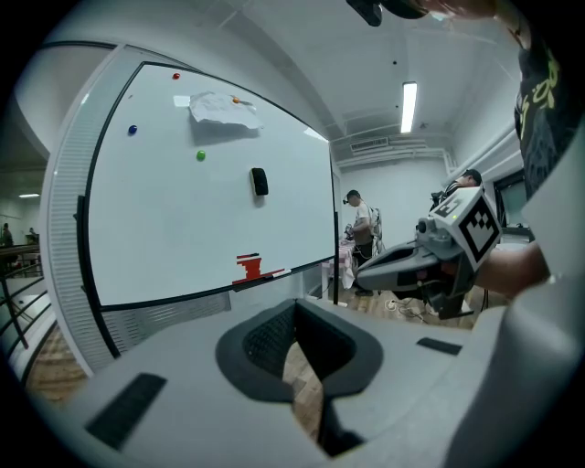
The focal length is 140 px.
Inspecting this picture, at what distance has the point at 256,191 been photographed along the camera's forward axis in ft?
1.644

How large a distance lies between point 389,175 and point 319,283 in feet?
11.512

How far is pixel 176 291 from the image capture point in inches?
12.84

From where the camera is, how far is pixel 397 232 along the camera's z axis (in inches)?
122.75

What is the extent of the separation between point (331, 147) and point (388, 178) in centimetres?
182.0

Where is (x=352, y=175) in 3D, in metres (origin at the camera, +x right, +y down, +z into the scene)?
(1.802, -1.741, 3.777)

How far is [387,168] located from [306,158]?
12.625 ft

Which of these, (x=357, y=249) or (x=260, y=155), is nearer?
(x=260, y=155)

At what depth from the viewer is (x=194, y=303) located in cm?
72.1

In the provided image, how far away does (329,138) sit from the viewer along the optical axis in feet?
10.211

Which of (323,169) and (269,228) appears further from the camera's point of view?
(323,169)

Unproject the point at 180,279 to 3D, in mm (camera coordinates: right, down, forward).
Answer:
(-340, 139, 339)

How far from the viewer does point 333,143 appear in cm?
336.1

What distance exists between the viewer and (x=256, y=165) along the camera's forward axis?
529 mm

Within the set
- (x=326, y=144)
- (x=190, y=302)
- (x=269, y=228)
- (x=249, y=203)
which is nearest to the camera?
(x=249, y=203)

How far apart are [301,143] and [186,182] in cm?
64.7

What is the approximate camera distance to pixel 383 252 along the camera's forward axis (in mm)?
188

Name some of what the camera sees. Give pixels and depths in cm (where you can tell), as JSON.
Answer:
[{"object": "eraser", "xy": [260, 181], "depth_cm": 50.0}, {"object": "pinned paper", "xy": [223, 108]}]
